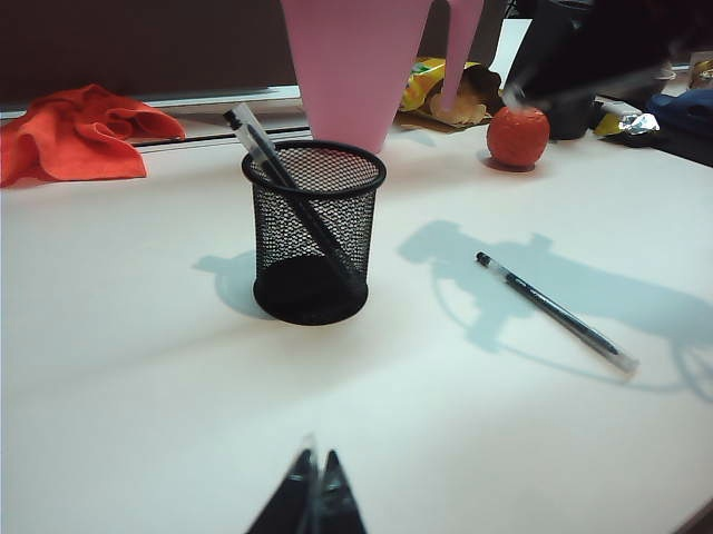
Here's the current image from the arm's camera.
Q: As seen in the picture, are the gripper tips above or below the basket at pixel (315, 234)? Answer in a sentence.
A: In the picture, the gripper tips are below the basket at pixel (315, 234).
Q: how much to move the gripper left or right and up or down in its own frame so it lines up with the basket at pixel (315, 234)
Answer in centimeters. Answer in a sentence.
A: To center the basket at pixel (315, 234) on the tool axis, the gripper moves 2.3 centimeters left and 5.1 centimeters down.
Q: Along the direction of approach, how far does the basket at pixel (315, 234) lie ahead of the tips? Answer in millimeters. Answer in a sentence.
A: The along-axis distance from the fingertips to the basket at pixel (315, 234) works out to 213 millimeters.
